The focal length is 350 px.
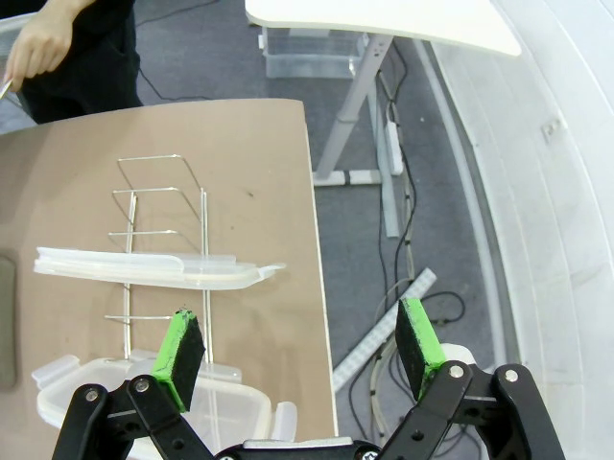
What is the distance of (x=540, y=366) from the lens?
48.10 inches

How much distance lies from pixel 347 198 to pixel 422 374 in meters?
1.491

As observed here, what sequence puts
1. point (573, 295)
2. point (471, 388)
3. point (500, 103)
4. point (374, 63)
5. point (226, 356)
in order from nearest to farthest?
point (471, 388) → point (226, 356) → point (374, 63) → point (573, 295) → point (500, 103)

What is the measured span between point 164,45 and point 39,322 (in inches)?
77.35

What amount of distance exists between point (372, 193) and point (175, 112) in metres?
1.257

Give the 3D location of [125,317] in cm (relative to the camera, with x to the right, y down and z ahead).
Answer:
(-20.6, 9.1, 34.2)

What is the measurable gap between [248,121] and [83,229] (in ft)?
0.858

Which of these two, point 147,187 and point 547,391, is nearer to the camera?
point 147,187

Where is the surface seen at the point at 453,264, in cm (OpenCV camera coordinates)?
(66.3, 13.7, 152.9)

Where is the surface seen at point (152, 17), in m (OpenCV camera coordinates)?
(-1.055, -1.447, 1.820)

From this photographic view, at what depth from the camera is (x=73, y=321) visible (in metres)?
0.329

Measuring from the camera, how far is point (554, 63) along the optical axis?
3.301ft

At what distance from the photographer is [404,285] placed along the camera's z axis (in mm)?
1456

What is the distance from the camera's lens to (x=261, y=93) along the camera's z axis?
5.625ft

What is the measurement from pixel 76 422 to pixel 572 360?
1544 mm

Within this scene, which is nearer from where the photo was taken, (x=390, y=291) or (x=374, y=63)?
(x=374, y=63)

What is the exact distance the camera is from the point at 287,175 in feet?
1.432

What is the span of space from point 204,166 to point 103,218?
0.480 ft

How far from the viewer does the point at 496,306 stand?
4.878 ft

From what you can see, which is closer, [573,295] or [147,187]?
[147,187]

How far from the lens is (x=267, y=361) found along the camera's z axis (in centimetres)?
35.8

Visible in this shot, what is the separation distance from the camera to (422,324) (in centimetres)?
11.4

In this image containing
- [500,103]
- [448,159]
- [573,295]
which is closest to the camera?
[573,295]
